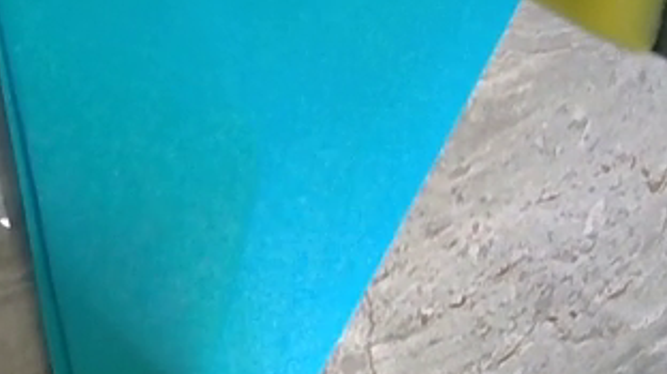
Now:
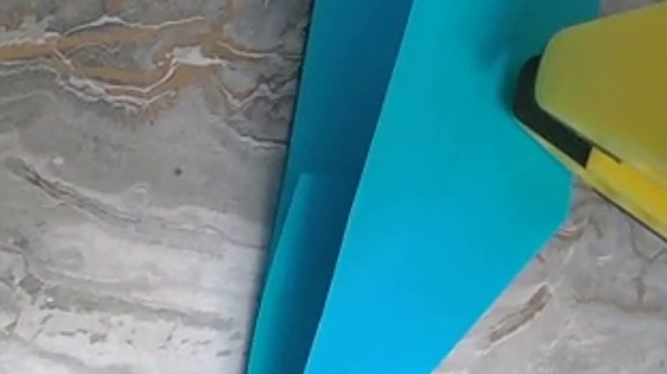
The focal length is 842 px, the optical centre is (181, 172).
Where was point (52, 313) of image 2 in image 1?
out of view
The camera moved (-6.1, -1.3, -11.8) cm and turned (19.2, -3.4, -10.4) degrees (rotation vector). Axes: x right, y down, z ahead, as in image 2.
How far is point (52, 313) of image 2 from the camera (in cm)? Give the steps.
Match in image 1: out of view, so can't triangulate
Estimated depth: about 14.4 cm
